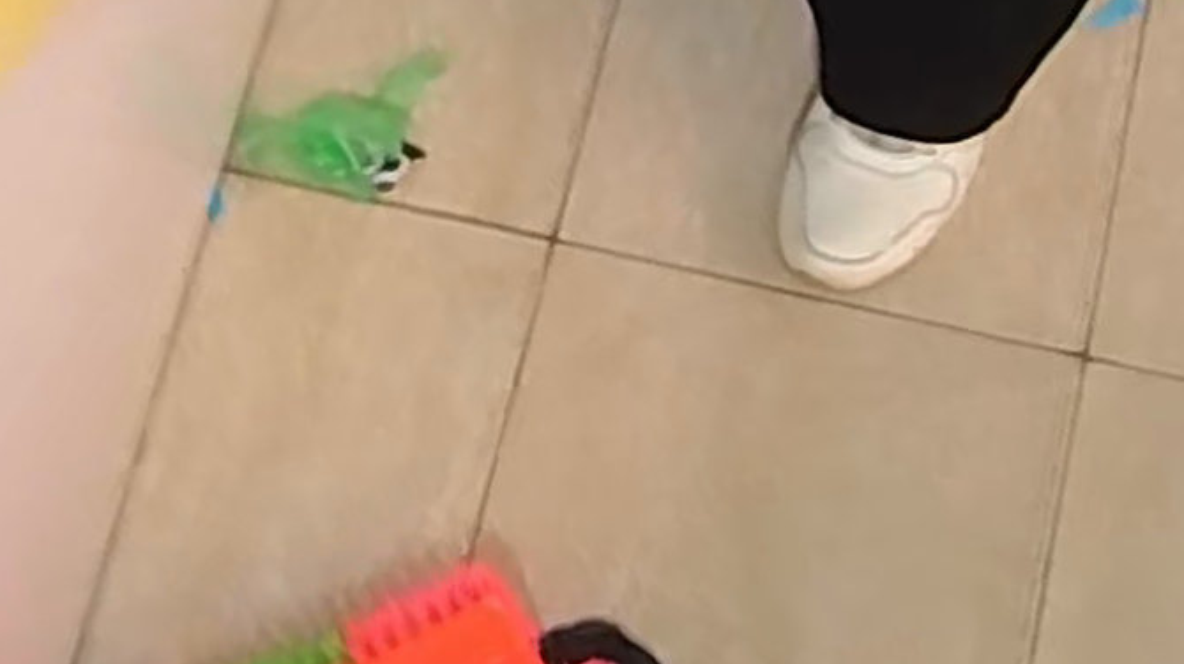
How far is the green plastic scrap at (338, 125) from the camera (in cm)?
79.9
